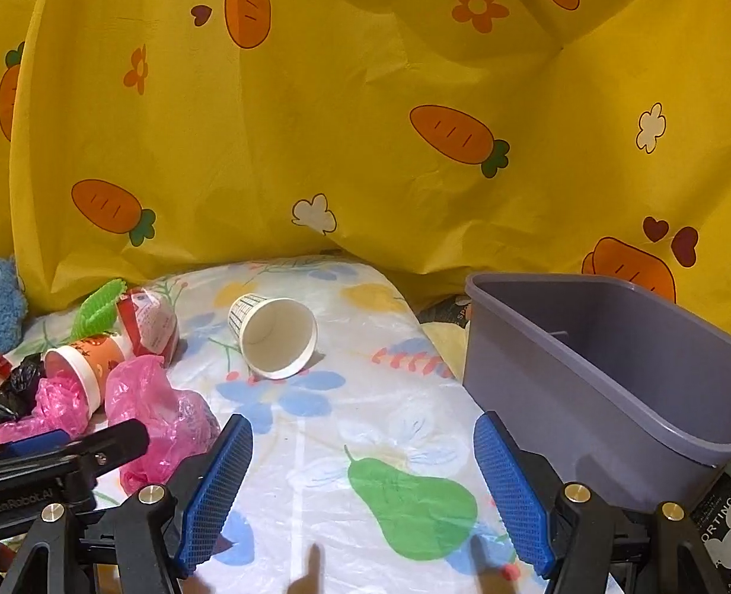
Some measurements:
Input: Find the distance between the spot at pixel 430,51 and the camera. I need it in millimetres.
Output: About 456 millimetres.
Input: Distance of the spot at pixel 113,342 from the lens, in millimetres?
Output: About 274 millimetres.
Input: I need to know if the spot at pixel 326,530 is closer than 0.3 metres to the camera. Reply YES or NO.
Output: YES.
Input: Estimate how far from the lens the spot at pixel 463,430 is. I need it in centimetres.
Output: About 23.0 centimetres.
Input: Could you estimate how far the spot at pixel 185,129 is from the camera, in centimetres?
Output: About 40.6 centimetres.
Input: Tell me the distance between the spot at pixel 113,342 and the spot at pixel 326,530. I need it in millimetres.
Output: About 251 millimetres.
